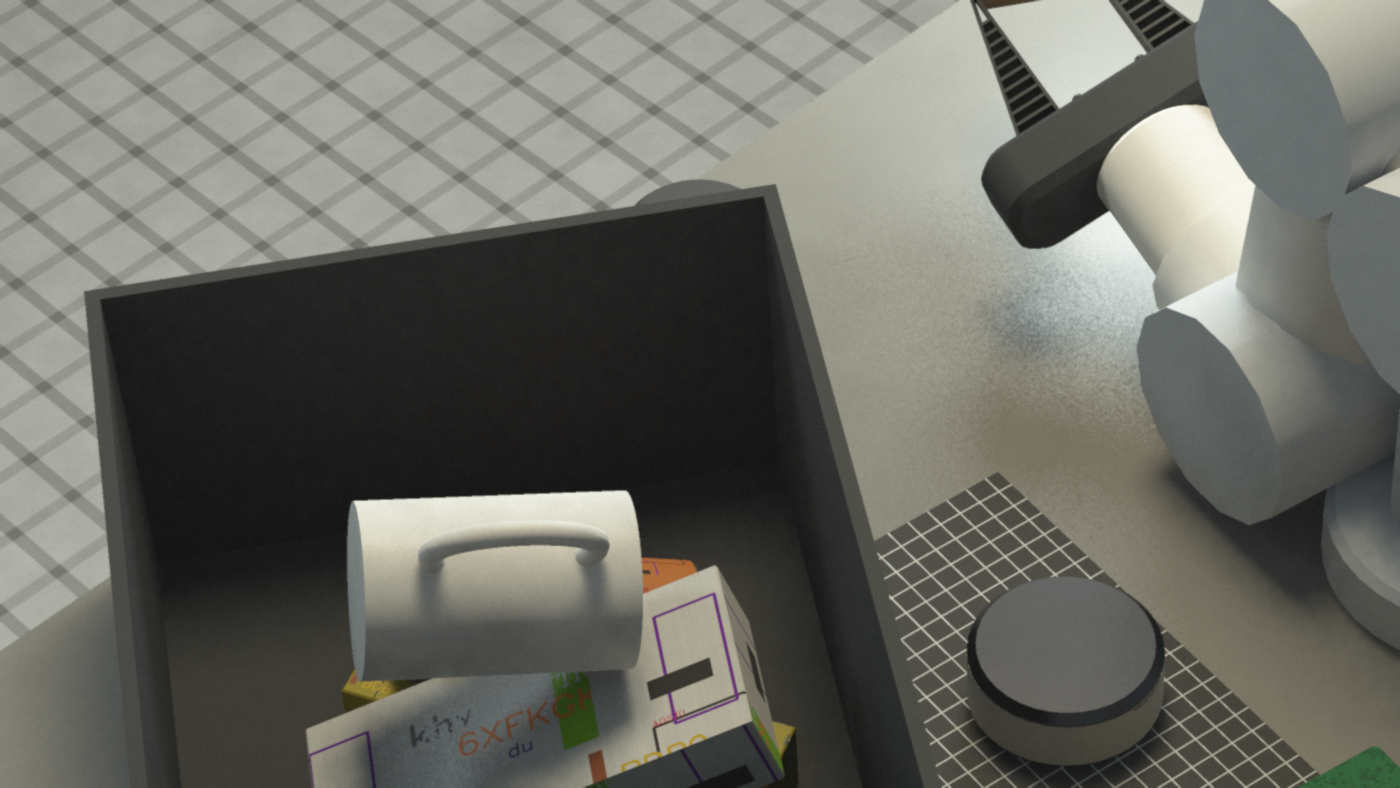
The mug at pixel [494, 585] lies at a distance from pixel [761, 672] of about 0.20 m.
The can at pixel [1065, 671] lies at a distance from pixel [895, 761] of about 0.16 m.
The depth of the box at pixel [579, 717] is 1.67 m.
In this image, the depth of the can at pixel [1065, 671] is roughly 1.73 m.
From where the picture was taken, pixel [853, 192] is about 2.00 m away.
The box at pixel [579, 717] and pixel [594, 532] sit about 0.10 m from each other.
